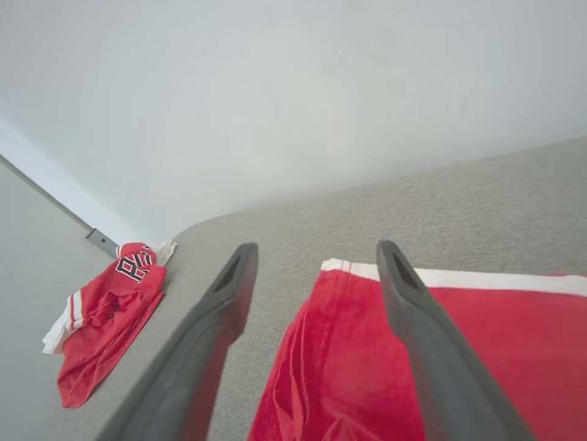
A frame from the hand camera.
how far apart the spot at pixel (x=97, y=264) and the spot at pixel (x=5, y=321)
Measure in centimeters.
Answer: Straight line: 27.2cm.
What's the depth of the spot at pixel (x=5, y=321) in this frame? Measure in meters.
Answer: About 0.862m from the camera.
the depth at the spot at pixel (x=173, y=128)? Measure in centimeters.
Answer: It's 66.9cm away.
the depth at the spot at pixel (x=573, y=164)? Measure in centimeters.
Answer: That's 20.6cm.
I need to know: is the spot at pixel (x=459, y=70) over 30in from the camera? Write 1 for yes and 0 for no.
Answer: 0
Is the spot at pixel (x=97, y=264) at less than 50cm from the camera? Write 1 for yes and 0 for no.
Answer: 0
